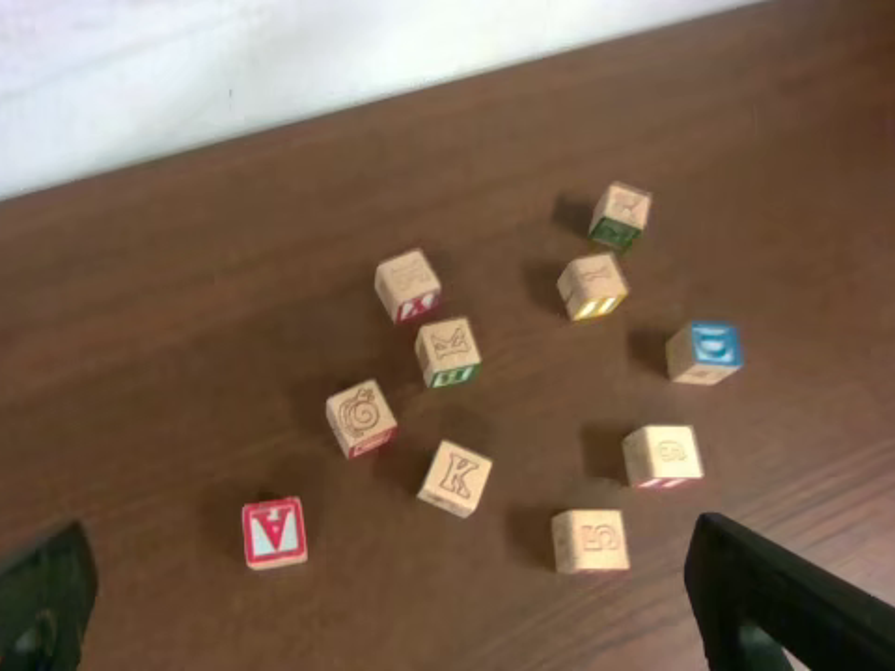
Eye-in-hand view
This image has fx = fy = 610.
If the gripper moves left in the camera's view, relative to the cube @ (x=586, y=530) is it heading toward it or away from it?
Away from it
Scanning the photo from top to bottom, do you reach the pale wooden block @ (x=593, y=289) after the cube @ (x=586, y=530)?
No
